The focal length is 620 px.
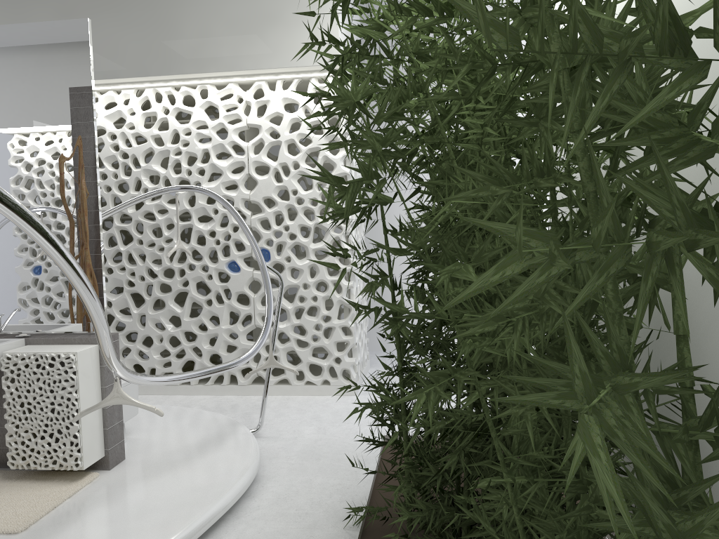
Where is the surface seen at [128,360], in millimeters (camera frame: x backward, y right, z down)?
(-6424, -2379, 938)

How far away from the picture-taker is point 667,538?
26.9 inches

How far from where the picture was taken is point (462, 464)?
8.15ft

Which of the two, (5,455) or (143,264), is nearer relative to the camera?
(5,455)

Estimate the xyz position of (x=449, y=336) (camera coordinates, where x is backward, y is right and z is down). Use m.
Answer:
(-3.50, 0.51, 0.38)

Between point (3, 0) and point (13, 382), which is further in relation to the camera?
point (3, 0)

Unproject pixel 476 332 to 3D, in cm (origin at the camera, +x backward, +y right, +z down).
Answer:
(-95, 18, 10)

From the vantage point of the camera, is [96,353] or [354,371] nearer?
[96,353]

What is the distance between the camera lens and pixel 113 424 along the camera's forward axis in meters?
3.99

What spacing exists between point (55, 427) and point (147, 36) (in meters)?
3.73

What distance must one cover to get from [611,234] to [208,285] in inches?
233

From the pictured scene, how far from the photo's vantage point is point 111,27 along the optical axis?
19.0 feet

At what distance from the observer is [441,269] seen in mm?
1222

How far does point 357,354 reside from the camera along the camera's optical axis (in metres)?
6.30

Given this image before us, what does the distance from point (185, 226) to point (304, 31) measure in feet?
7.28

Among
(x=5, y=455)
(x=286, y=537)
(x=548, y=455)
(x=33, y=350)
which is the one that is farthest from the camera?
(x=5, y=455)

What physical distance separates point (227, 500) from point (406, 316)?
8.55ft

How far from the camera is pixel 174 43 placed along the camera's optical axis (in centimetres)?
573

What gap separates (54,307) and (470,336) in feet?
11.7

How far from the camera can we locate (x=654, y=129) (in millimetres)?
831

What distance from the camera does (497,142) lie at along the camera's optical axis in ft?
7.18

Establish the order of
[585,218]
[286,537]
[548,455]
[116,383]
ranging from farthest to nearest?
[286,537], [116,383], [548,455], [585,218]

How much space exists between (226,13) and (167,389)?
3703 mm
